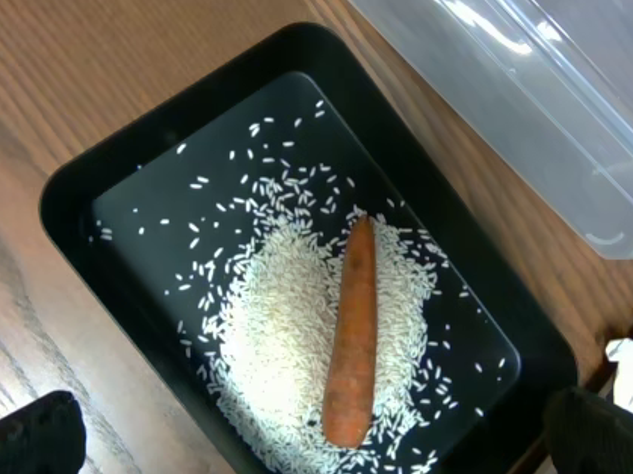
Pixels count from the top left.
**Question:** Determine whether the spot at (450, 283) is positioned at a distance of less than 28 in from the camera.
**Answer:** yes

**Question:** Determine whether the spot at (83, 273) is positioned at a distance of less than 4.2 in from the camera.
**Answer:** no

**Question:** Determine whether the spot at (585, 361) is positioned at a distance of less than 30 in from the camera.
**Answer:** yes

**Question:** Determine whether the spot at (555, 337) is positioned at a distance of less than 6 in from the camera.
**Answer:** no

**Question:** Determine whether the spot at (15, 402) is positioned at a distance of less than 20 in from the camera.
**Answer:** yes

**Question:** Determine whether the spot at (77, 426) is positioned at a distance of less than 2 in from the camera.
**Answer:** no

